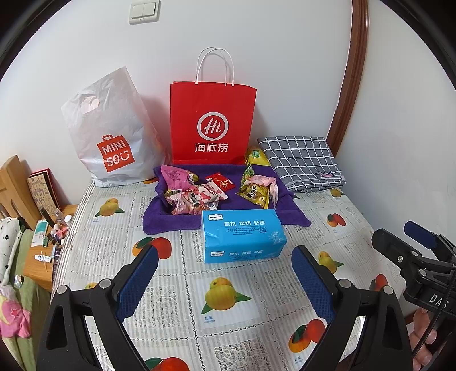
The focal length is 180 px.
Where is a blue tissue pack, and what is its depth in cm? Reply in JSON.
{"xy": [242, 233], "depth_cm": 30.5}
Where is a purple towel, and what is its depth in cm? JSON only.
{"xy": [170, 219], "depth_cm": 34.5}
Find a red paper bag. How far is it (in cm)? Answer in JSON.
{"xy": [212, 125], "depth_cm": 44.2}
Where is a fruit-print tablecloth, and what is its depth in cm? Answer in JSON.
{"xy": [228, 311], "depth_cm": 24.6}
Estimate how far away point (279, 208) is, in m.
0.448
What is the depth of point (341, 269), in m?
0.315
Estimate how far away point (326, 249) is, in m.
0.361
